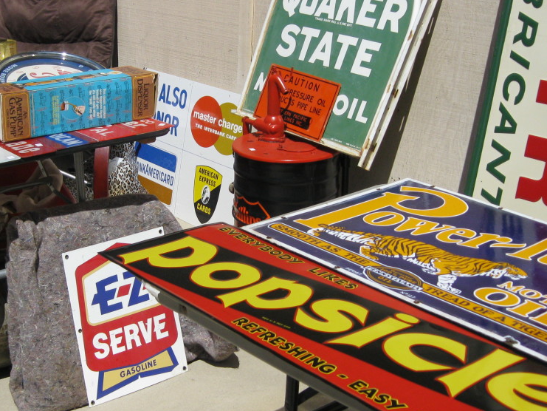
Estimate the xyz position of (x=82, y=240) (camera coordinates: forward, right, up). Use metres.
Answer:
(2.75, -0.70, -0.13)

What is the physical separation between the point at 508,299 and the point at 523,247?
0.94ft

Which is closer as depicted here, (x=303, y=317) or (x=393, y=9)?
(x=303, y=317)

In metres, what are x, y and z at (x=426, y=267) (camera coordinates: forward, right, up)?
(1.72, 0.34, -0.14)

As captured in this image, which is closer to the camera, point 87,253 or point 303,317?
point 303,317

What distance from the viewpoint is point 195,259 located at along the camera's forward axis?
1.74 m

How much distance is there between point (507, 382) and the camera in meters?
1.33

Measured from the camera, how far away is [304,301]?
5.15ft

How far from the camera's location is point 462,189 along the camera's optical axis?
3062 mm

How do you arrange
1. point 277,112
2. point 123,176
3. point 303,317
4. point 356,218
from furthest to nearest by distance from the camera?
point 123,176, point 277,112, point 356,218, point 303,317

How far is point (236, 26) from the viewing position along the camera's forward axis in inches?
157

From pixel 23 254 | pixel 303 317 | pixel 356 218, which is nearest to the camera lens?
pixel 303 317

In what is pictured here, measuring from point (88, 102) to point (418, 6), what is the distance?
1.29m

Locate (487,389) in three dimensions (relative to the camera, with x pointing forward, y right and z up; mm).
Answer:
(1314, 356, -307)

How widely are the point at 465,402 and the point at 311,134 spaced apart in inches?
79.3

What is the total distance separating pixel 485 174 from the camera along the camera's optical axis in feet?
9.35

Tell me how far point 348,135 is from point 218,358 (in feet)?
3.42

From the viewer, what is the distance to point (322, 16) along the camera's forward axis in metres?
3.24

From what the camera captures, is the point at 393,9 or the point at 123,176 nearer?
the point at 393,9

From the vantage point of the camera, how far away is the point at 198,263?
1721 mm

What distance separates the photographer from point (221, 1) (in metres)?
4.02

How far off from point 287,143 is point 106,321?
1026 mm

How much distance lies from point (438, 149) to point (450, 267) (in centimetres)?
153
